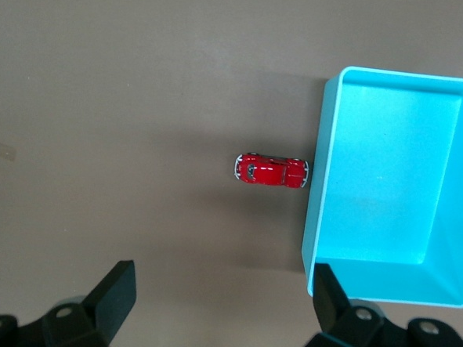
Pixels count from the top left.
If something struck the blue box located at (400, 215) on its left as seen in the photo, would the blue box located at (400, 215) move toward the edge or the middle of the frame?
A) the edge B) the middle
A) the edge
To tow the blue box located at (400, 215) further from the centre of the photo, which side of it should the rope be tied to, right or left?
A) left B) right
B) right
